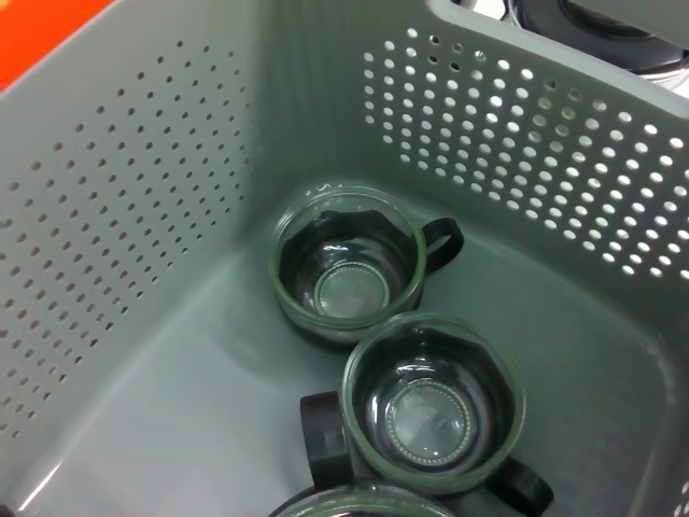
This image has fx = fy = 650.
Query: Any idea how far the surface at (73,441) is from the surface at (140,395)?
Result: roughly 3.7 cm
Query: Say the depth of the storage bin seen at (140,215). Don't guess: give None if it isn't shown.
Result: roughly 29.0 cm
